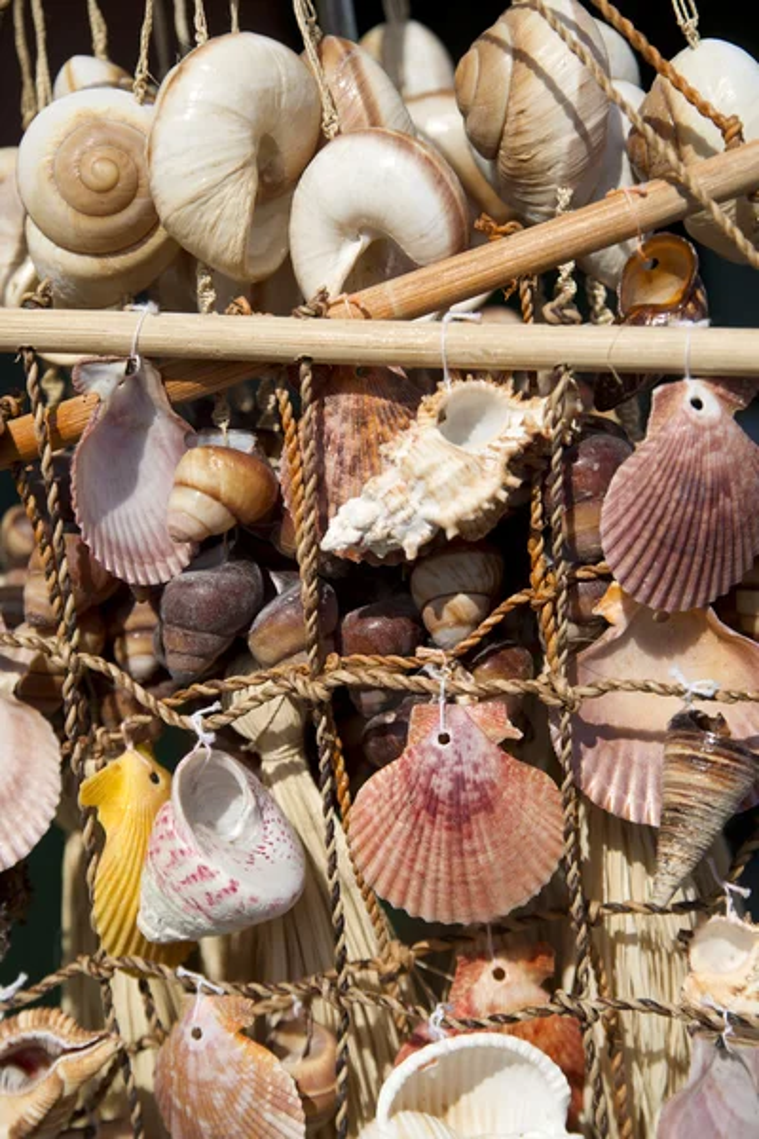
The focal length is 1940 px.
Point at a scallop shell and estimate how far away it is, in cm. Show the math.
Location: (129, 471)
Endpoints: (120, 361), (137, 583)
Size in the image = √((137 − 120)² + (583 − 361)²) = 223 px
True size ≈ 4.9 cm
Distance = focal length × true size / size in the image = 1940 × 4.9 / 223 = 42.6 cm
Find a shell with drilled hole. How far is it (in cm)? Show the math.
Location: (443, 473)
Endpoints: (342, 557), (543, 399)
Size in the image = √((543 − 342)² + (557 − 399)²) = 256 px
True size ≈ 5.3 cm
Distance = focal length × true size / size in the image = 1940 × 5.3 / 256 = 40.2 cm
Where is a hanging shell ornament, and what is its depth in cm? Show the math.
Location: (232, 150)
Endpoints: (221, 270), (245, 33)
Size in the image = √((245 − 221)² + (270 − 33)²) = 238 px
True size ≈ 5.4 cm
Distance = focal length × true size / size in the image = 1940 × 5.4 / 238 = 44.0 cm
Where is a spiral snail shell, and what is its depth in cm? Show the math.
Location: (92, 198)
Endpoints: (80, 92), (103, 306)
Size in the image = √((103 − 80)² + (306 − 92)²) = 215 px
True size ≈ 5.1 cm
Distance = focal length × true size / size in the image = 1940 × 5.1 / 215 = 46.0 cm
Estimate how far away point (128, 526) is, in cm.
43.2
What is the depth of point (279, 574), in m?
0.440
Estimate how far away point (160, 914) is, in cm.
41.6
